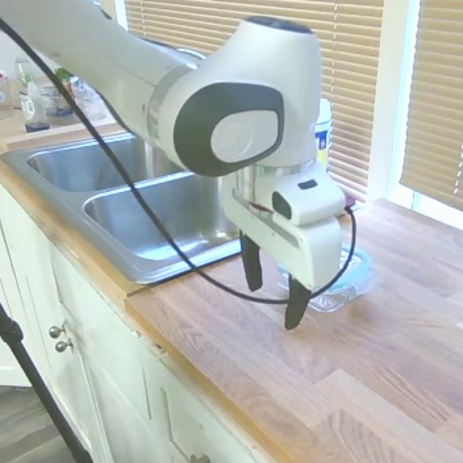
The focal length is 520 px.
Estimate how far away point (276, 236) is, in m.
0.583
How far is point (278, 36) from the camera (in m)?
0.459
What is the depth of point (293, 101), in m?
0.488
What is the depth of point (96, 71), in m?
0.475
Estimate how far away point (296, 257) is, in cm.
56.0
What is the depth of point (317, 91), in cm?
50.2
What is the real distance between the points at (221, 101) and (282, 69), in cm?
7.3
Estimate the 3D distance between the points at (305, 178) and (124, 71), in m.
0.202
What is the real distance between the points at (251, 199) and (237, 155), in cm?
10.0
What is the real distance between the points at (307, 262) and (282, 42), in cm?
21.0
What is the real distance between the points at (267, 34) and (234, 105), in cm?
7.7
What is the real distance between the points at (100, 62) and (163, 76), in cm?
6.2
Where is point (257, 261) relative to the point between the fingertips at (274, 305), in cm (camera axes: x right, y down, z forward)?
-2.2, -5.9, -0.2
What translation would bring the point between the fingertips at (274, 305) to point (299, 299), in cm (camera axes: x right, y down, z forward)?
3.1, -1.4, -6.8
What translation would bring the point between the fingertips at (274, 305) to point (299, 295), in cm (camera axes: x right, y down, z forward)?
3.1, -1.9, -7.4
